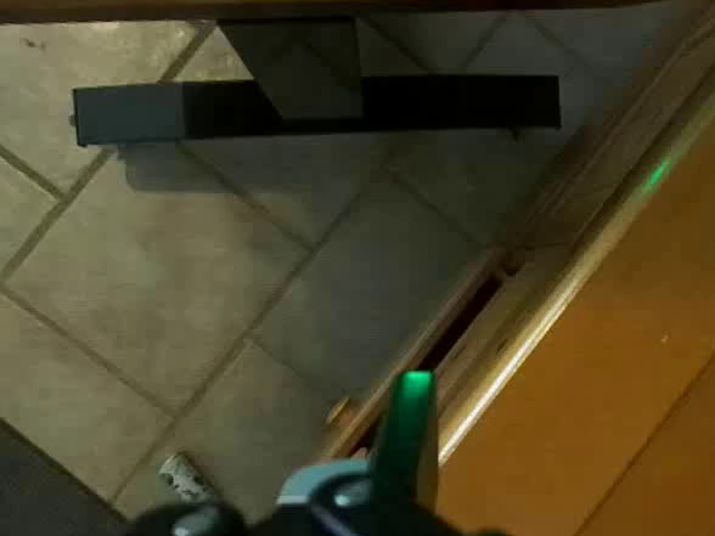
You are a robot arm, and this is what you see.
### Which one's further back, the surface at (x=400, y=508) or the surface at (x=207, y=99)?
The surface at (x=207, y=99)

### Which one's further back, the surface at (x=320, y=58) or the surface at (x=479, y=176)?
The surface at (x=479, y=176)

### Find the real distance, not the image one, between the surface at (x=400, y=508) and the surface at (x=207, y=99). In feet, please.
3.9 ft

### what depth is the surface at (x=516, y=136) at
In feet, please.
4.3 ft

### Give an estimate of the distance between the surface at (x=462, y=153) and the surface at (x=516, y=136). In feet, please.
0.3 ft

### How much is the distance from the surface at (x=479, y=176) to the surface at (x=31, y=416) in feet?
2.4 ft

